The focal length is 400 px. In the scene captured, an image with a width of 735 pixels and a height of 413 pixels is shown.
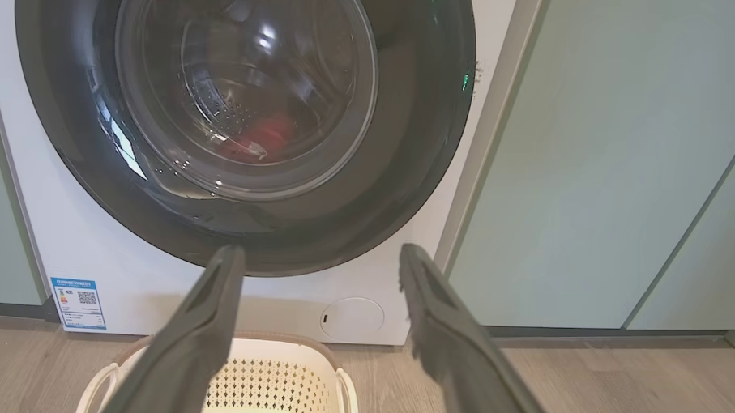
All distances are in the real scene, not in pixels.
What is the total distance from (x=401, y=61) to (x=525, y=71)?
174 millimetres

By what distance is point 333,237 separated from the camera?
0.545 metres

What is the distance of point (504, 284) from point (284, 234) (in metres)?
0.405

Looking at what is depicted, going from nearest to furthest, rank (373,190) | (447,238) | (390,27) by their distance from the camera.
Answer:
(390,27), (373,190), (447,238)

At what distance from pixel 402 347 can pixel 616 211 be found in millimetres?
445

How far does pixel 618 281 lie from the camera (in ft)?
2.508

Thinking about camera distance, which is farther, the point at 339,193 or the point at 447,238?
the point at 447,238

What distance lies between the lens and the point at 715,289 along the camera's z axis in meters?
0.829

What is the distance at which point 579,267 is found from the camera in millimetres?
727

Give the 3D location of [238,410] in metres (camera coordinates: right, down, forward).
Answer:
(-0.196, 0.313, 0.590)

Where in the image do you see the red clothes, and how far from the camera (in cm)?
(258, 136), 52.1 cm

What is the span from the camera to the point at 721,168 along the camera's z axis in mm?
669

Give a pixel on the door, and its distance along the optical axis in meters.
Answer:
[416,91], 0.468 meters

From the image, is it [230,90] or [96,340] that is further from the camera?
[96,340]

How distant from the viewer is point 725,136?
63.7 cm

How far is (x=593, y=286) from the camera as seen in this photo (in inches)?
29.92

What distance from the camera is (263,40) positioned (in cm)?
46.4

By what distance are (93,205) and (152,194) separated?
0.101 meters

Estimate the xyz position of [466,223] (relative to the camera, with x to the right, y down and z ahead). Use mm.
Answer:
(153, 26, 637)
